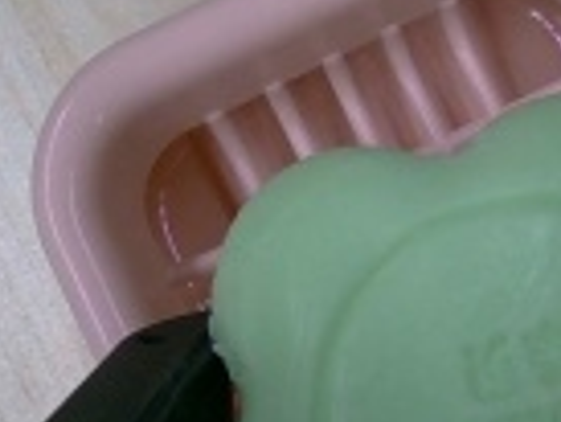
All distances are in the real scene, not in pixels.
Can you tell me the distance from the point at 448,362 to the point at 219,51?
0.057m

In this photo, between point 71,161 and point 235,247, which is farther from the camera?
point 71,161

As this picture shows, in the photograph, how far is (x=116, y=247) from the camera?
114 millimetres

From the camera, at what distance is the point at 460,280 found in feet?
0.227

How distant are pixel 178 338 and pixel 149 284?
0.025m

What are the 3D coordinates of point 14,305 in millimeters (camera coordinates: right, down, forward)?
(-41, 15, 149)

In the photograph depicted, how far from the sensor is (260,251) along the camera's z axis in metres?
0.078

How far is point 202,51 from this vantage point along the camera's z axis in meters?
0.113

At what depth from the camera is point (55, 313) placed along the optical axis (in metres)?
0.148

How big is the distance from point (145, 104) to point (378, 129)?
0.031 m

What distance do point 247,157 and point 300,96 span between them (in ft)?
0.036

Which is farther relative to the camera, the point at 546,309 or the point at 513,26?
the point at 513,26

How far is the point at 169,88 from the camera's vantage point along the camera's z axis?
0.114 metres

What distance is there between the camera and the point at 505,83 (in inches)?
4.68

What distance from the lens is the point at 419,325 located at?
0.070 metres

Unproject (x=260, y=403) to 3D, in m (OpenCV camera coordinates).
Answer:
(-0.002, 0.016, 0.076)

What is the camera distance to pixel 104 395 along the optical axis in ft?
0.258

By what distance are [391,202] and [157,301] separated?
0.049m

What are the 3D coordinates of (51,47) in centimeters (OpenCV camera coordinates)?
(-3.5, -2.5, 15.2)

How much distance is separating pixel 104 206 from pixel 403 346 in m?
0.055
